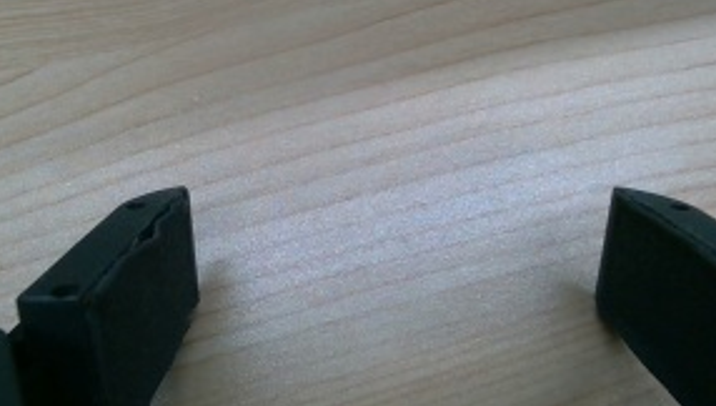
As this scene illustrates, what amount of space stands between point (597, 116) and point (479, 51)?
3.2cm

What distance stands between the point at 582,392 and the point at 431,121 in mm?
63

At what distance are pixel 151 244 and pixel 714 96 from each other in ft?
0.42

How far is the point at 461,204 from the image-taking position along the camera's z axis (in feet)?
0.38

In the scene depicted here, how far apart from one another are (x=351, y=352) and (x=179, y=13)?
96 mm

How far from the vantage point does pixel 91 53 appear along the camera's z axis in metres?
0.13

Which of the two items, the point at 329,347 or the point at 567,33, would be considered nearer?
the point at 329,347

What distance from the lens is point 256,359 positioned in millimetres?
99

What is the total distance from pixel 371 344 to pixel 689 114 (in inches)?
3.58

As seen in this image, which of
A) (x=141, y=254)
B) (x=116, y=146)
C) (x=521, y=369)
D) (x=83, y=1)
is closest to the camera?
(x=141, y=254)

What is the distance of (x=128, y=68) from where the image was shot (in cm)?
13.0

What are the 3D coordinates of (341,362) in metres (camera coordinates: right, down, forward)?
(-0.003, 0.029, 0.099)

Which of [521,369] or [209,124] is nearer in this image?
[521,369]

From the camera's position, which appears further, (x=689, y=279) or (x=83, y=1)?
(x=83, y=1)

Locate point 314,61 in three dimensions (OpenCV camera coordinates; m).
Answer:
(-0.011, -0.034, 0.132)

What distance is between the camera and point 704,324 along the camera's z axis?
0.07 m

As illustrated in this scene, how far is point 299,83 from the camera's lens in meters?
0.13

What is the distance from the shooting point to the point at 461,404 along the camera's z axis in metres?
0.10

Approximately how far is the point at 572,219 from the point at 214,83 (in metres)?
0.09

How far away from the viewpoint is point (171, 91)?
0.13m

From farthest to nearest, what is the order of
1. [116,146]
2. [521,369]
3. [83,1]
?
[83,1], [116,146], [521,369]

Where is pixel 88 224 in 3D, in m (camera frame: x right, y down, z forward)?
(-0.056, 0.004, 0.111)

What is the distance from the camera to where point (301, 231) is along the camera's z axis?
0.365 ft
